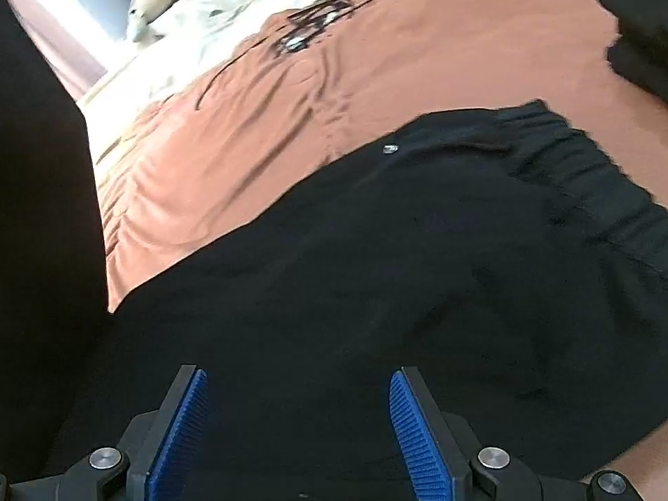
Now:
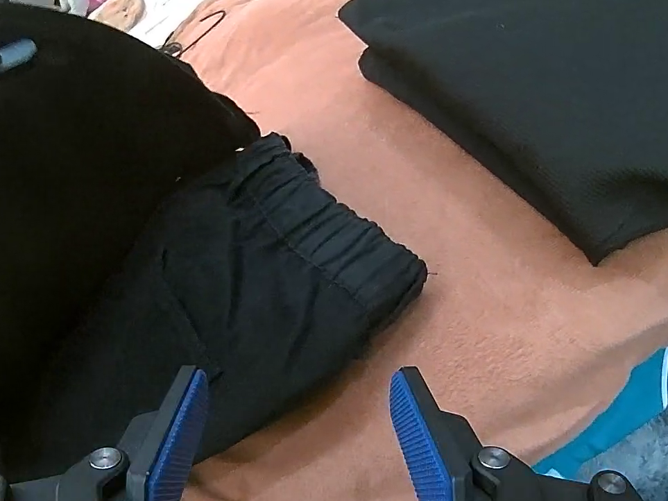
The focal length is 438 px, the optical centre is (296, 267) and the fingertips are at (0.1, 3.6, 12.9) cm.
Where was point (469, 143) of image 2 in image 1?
out of view
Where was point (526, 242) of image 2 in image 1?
out of view
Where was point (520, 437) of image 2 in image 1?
out of view
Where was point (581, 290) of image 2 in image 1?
out of view
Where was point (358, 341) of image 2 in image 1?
out of view
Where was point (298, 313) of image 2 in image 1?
[655, 324]
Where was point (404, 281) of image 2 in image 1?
out of view
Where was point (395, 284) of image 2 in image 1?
out of view
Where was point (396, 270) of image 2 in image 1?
out of view
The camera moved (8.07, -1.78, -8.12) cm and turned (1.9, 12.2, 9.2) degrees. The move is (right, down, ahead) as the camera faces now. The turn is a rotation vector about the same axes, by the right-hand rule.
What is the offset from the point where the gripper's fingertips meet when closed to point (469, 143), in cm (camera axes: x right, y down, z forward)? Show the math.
Same point in image 1: out of view, so can't triangulate
Estimated depth ≈ 26.1 cm
Right of the camera ≈ 11.2 cm
Down from the camera ≈ -8.1 cm
From the fingertips = (right, down, depth) - fingertips = (11.2, -8.1, 26.1) - (0.1, 3.6, 12.9) = (11.1, -11.7, 13.2) cm
If I closed now, would that point be between the fingertips? no
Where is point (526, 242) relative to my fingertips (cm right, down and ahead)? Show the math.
Same point in image 1: out of view, so can't triangulate
Estimated depth ≈ 21.8 cm
Right of the camera ≈ 12.7 cm
Down from the camera ≈ -1.4 cm
From the fingertips = (right, down, depth) - fingertips = (12.7, -1.4, 21.8) - (0.1, 3.6, 12.9) = (12.6, -5.0, 8.9) cm
If I closed now, would that point be between the fingertips? no
